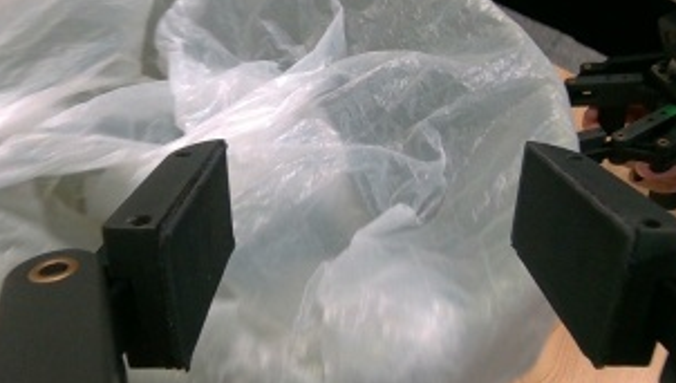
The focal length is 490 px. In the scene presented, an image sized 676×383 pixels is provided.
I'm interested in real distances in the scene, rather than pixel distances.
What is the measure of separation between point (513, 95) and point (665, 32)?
187 millimetres

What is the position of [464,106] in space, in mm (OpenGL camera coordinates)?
(50, 34, -192)

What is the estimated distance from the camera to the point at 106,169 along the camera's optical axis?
15.4cm

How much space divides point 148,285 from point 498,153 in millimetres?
142

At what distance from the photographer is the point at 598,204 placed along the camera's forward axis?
0.081 meters

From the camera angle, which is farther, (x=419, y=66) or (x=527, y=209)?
(x=419, y=66)

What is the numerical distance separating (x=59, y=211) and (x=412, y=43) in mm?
155

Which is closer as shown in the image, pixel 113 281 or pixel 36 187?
pixel 113 281

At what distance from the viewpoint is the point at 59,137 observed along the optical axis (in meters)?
0.155

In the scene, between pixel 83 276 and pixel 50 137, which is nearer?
pixel 83 276

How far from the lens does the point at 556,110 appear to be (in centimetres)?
18.2

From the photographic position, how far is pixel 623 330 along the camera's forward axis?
78 mm

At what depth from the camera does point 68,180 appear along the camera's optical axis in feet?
0.497

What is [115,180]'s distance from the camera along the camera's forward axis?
0.154m

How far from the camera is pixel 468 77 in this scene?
0.193 metres

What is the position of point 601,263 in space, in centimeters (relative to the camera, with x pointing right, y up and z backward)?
(4.4, -1.2, -8.0)

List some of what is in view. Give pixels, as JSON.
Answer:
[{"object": "crumpled bag", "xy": [343, 146]}]

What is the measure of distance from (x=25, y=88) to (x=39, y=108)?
1.1 cm
